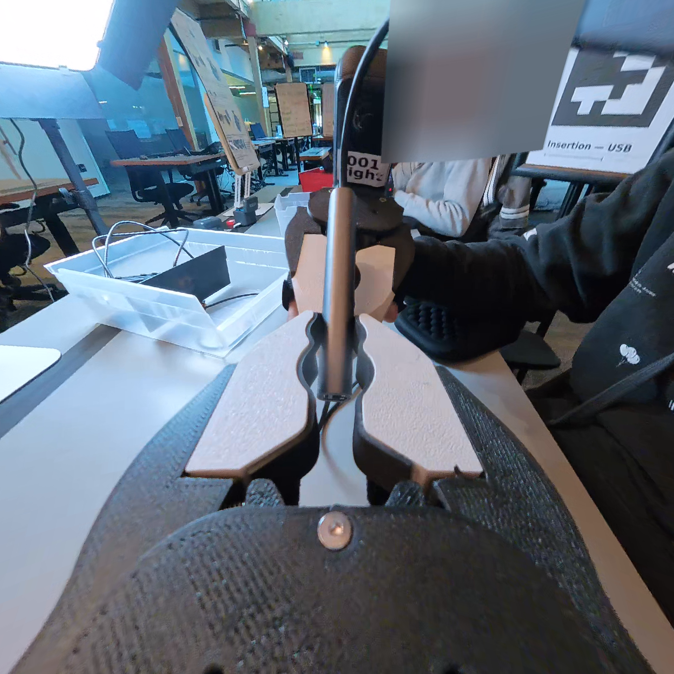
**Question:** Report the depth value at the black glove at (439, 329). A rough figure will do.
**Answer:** The camera is 15 in from the black glove at (439, 329).

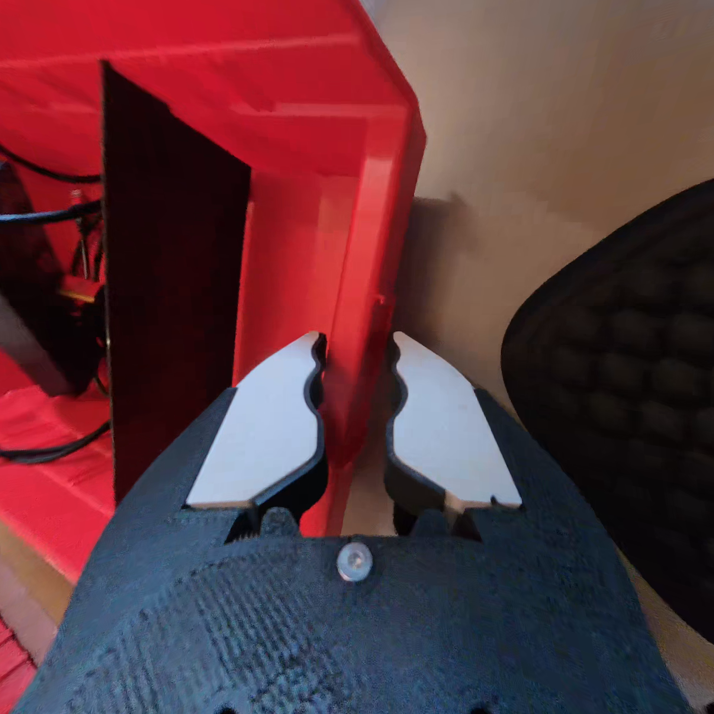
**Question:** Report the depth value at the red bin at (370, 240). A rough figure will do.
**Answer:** The camera is 4 in from the red bin at (370, 240).

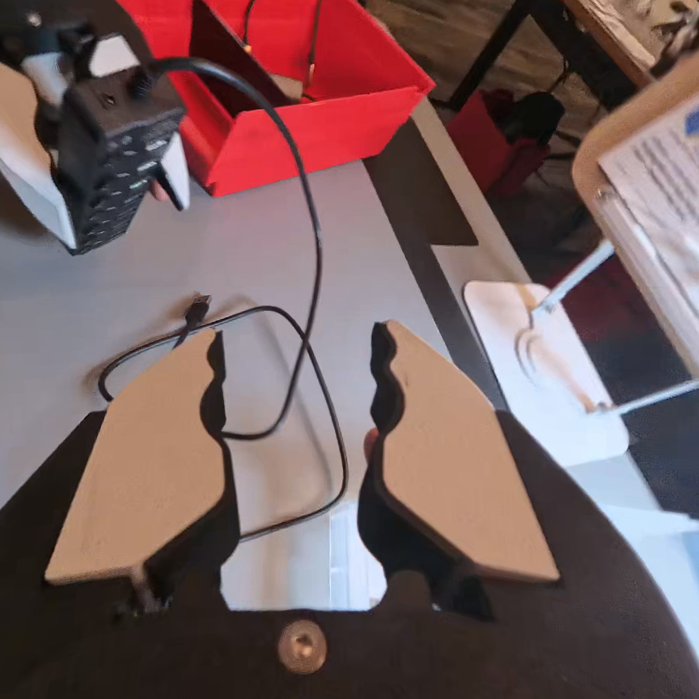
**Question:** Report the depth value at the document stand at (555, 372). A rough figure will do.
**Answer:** The camera is 20 in from the document stand at (555, 372).

